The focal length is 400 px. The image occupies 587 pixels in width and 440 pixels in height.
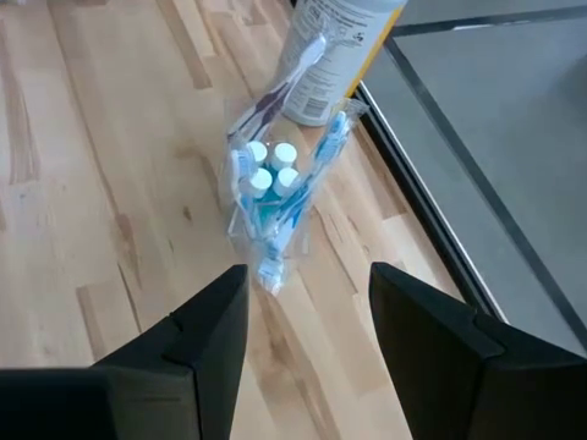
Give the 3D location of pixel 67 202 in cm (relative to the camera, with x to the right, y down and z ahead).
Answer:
(-23.7, -1.9, 40.6)

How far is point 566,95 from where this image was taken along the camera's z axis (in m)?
2.244

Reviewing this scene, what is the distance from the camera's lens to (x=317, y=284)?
17.61 inches

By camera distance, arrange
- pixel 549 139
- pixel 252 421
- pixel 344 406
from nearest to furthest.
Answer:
pixel 252 421
pixel 344 406
pixel 549 139

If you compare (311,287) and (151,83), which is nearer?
(311,287)

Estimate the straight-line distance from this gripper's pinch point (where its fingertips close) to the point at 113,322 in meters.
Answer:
0.328

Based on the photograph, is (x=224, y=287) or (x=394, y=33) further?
(x=394, y=33)

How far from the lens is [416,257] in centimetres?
49.9

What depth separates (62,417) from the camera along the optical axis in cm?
3.5

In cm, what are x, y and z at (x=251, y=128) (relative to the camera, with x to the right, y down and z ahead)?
(-4.7, -10.0, 43.7)

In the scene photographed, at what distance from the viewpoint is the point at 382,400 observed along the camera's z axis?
0.414 m

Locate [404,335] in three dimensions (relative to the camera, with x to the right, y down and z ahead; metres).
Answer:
(0.025, 0.026, 0.091)

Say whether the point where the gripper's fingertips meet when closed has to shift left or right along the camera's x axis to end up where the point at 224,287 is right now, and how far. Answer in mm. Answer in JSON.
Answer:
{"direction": "left", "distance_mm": 22}

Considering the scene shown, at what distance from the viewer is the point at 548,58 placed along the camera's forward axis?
235.1 centimetres

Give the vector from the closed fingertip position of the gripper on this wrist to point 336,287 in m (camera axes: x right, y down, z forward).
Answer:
(0.042, 0.059, 0.343)

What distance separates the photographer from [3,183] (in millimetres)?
395

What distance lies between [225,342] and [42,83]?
0.507 m

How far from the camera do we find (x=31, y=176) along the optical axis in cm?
40.6

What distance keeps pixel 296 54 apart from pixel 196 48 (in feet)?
0.563

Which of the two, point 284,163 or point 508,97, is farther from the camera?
point 508,97

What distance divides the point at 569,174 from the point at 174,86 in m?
2.108

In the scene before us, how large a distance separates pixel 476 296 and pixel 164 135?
0.419 meters

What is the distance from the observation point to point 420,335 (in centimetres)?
8.4

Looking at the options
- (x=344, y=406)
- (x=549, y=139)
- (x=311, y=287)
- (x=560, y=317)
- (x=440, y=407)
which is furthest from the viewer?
(x=549, y=139)

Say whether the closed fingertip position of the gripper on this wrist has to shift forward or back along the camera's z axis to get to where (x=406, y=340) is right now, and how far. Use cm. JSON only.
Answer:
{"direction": "back", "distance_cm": 2.0}

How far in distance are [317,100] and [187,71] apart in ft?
0.588

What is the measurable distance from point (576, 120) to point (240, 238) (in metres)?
2.415
